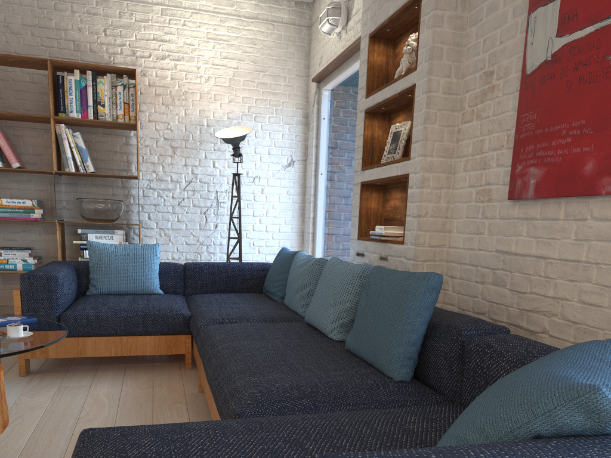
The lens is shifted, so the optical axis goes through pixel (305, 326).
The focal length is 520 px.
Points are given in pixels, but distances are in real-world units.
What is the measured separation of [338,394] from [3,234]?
4079 millimetres

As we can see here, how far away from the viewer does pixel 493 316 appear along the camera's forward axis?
235 centimetres

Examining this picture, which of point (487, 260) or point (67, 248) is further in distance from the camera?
point (67, 248)

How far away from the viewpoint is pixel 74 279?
3.66 m

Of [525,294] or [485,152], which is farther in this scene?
[485,152]

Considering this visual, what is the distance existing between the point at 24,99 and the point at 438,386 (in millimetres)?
4396

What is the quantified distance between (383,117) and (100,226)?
2.84 meters

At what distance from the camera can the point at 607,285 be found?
175cm

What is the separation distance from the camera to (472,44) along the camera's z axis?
2466 millimetres

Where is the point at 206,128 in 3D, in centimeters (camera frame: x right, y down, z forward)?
(-93, -185, 488)

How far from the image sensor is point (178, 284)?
4.10 meters

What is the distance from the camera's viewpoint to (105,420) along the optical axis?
8.39 ft

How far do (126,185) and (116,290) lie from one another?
1.44 meters

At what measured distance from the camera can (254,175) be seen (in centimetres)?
508

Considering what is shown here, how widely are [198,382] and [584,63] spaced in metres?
2.39

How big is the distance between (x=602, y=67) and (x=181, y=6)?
13.4 ft

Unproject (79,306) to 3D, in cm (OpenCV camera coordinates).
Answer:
(-144, -13, 332)

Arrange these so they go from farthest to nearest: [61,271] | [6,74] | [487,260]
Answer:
[6,74]
[61,271]
[487,260]

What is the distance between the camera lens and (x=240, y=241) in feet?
15.6

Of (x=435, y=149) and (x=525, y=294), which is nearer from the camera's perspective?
(x=525, y=294)

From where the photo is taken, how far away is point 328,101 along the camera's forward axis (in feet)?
15.8

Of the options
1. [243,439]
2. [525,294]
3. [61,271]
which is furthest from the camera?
[61,271]

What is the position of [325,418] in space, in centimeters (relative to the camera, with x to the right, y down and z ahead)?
(6, 27, 153)
